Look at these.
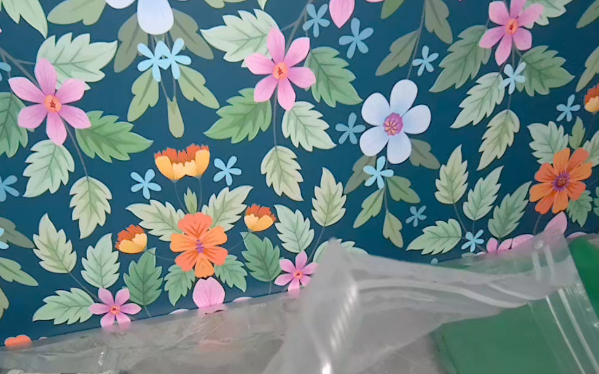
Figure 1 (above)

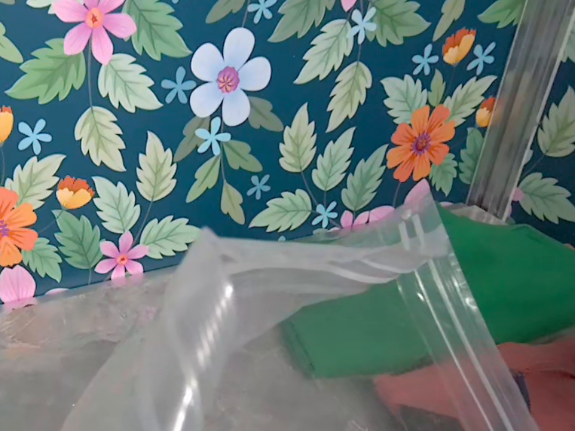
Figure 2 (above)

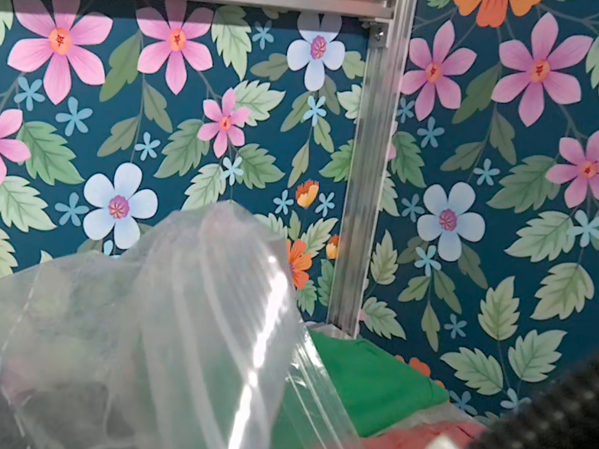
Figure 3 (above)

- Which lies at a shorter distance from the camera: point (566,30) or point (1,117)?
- point (1,117)
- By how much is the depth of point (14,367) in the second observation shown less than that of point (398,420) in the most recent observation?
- 160 mm
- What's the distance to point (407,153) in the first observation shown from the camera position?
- 514 mm
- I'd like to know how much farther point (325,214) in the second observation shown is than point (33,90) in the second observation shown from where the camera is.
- 219 mm
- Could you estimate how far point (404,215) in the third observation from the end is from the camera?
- 541 mm
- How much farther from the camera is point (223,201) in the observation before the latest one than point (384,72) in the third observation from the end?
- 85 mm
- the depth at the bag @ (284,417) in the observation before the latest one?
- 399 mm
